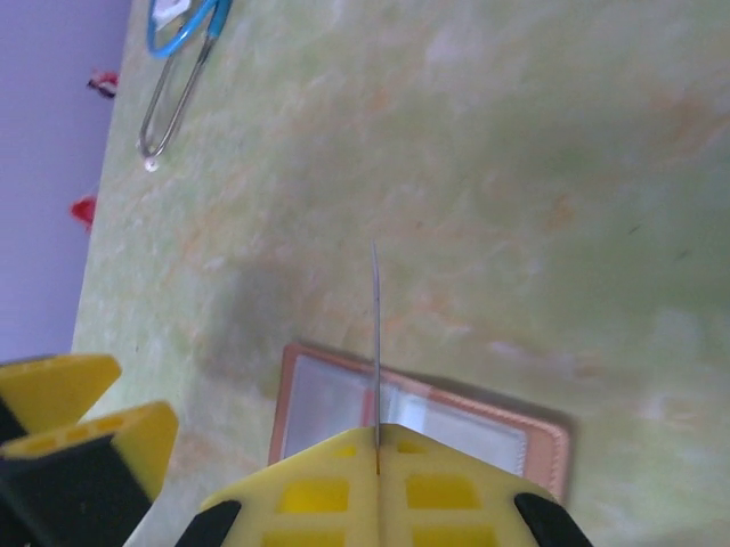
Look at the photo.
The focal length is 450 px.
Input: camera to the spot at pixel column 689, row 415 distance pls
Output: 137 mm.
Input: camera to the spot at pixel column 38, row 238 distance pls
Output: 560 mm.
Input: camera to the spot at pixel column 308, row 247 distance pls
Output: 266 mm.
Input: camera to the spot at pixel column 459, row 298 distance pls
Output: 196 mm.
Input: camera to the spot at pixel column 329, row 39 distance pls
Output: 278 mm.
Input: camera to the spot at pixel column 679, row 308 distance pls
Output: 143 mm.
